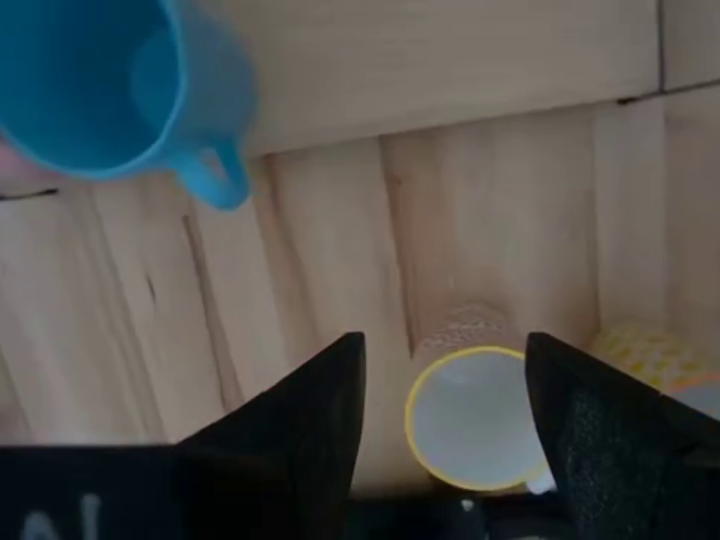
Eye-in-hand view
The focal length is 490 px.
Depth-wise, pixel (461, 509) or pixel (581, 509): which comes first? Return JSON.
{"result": "pixel (581, 509)"}

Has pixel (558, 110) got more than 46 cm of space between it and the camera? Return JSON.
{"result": false}

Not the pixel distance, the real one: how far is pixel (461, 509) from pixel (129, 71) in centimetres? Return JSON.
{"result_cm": 36.4}

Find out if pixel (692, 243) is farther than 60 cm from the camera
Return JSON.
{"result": false}

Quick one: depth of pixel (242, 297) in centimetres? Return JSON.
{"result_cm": 35.7}

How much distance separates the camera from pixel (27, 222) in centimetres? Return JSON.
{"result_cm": 36.0}

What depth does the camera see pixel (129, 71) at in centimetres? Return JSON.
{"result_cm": 27.7}

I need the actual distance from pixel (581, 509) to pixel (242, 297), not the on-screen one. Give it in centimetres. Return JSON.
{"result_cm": 30.4}

